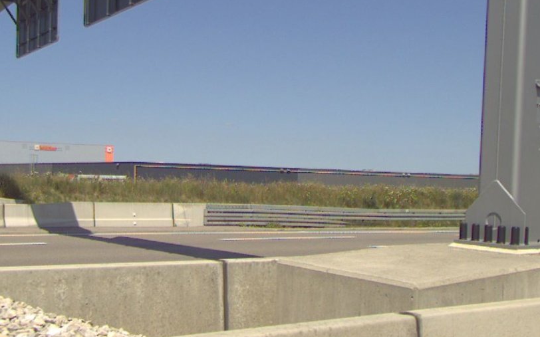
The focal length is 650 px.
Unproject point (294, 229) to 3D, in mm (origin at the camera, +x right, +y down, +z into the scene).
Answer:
(797, 2142, 23975)

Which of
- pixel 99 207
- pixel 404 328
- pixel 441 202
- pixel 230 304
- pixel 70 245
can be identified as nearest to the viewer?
pixel 404 328

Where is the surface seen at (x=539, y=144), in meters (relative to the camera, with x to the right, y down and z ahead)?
(2.48, -0.20, 6.66)

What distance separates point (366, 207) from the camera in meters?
33.0

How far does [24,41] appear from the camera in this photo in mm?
19360

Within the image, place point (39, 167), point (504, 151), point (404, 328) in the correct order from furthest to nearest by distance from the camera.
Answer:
point (39, 167) → point (504, 151) → point (404, 328)

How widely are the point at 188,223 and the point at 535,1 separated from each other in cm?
2029

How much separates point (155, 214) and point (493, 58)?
819 inches

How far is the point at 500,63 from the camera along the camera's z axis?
6.48m

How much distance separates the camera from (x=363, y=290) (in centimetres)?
500

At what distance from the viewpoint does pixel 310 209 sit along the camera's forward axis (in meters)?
30.9

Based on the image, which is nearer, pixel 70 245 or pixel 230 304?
pixel 230 304

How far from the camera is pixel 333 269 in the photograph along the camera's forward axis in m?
5.19

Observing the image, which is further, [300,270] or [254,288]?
[254,288]

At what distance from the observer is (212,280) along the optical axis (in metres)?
5.84

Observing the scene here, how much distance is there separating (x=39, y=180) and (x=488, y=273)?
79.1 ft

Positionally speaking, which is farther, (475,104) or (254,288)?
(475,104)

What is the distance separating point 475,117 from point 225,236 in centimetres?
1342

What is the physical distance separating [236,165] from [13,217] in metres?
58.1

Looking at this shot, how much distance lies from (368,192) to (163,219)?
14.6 meters

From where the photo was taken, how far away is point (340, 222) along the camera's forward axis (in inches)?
1206

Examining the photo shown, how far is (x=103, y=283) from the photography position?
5.22 meters

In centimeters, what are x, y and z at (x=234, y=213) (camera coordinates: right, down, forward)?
(-161, 186, 2841)
